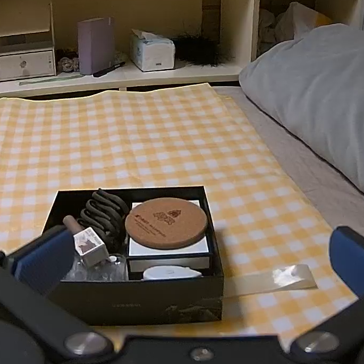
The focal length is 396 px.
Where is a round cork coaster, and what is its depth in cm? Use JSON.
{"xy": [165, 222], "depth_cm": 45.0}
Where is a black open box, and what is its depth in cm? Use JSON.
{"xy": [138, 303], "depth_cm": 35.4}
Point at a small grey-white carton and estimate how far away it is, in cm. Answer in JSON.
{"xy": [89, 245], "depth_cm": 40.4}
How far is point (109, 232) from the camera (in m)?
0.45
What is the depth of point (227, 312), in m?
0.39
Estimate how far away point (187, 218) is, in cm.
45.4
